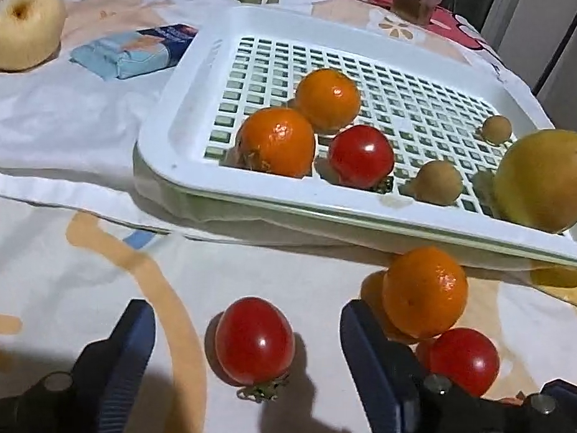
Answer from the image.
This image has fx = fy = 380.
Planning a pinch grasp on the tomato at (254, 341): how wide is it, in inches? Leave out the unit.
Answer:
1.1
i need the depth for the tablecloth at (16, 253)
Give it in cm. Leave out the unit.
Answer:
15.3
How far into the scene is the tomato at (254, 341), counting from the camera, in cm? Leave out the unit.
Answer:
12.3
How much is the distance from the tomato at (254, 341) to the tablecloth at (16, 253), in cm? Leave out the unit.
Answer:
11.5
